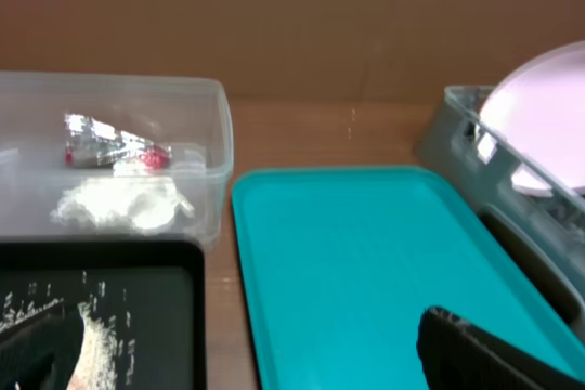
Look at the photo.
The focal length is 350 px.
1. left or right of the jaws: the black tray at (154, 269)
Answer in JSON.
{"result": "left"}
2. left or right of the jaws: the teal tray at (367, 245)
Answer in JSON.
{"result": "right"}
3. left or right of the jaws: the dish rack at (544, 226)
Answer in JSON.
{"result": "right"}
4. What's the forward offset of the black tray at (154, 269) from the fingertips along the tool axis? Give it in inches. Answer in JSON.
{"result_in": 8.3}
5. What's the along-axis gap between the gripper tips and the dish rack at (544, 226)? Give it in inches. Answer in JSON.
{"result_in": 10.0}
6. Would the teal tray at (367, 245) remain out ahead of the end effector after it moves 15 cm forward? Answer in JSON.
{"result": true}
